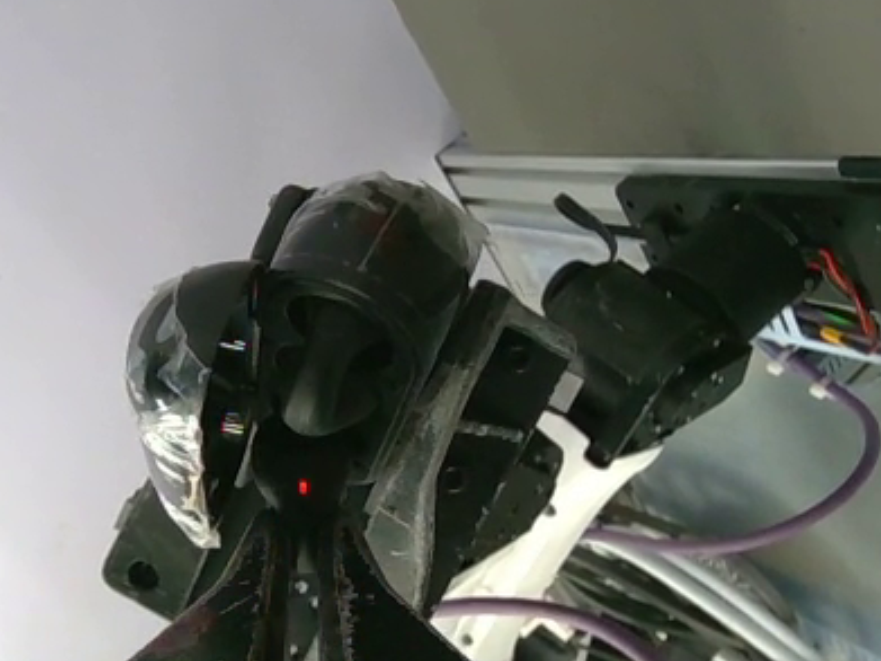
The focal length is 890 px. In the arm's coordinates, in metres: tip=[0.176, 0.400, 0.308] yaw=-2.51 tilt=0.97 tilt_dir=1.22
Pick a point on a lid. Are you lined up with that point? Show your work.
Lid: pixel (165, 411)
Spot straight below the gripper: (379, 468)
Gap right in the picture: about -0.018 m
Gap up in the picture: about 0.048 m
Picture right, in the arm's axes = (cos(yaw), sin(yaw)) = (cos(-2.51), sin(-2.51)) = (-0.807, -0.590)
Picture up, in the arm's axes = (-sin(yaw), cos(yaw)) = (0.590, -0.807)
Move = gap right * picture right + gap up * picture up = -0.018 * (-0.807, -0.590) + 0.048 * (0.590, -0.807) = (0.043, -0.028) m
Target = tip + move = (0.176, 0.400) + (0.043, -0.028) = (0.219, 0.372) m
Length of the move = sqrt(0.043^2 + (-0.028)^2) = 0.051 m
Lined up (within 0.02 m)? 0.051 >= 0.02, so no
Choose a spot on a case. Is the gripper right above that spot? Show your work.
Case: pixel (368, 251)
Spot straight below the gripper: (379, 468)
Gap right in the picture: about -0.017 m
Gap up in the picture: about 0.053 m
Picture right, in the arm's axes = (cos(yaw), sin(yaw)) = (cos(-2.51), sin(-2.51)) = (-0.807, -0.590)
Picture up, in the arm's axes = (-sin(yaw), cos(yaw)) = (0.590, -0.807)
Move = gap right * picture right + gap up * picture up = -0.017 * (-0.807, -0.590) + 0.053 * (0.590, -0.807) = (0.045, -0.033) m
Target = tip + move = (0.176, 0.400) + (0.045, -0.033) = (0.221, 0.367) m
Length of the move = sqrt(0.045^2 + (-0.033)^2) = 0.056 m
Lined up (within 0.02 m)? 0.056 >= 0.02, so no
